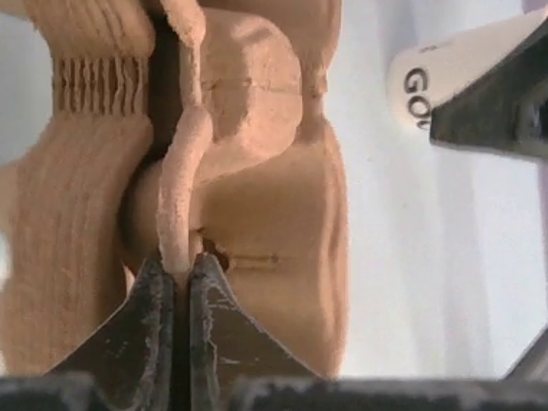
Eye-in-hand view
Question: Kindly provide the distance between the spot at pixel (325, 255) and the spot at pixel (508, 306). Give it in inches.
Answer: 20.5 in

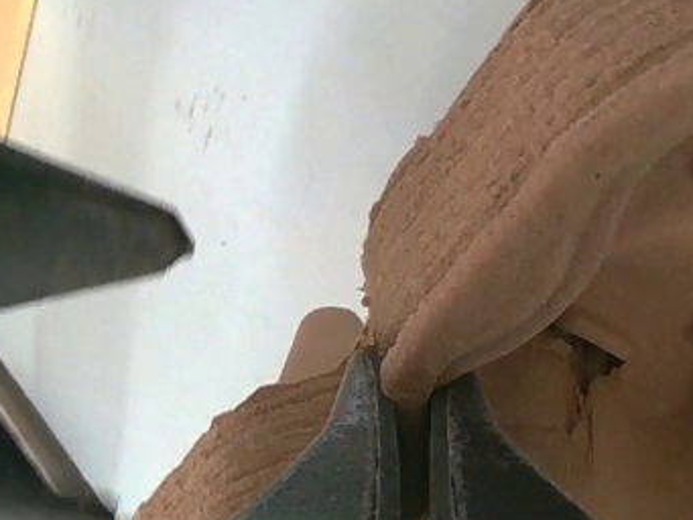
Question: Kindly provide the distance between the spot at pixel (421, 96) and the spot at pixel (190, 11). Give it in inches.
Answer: 4.8 in

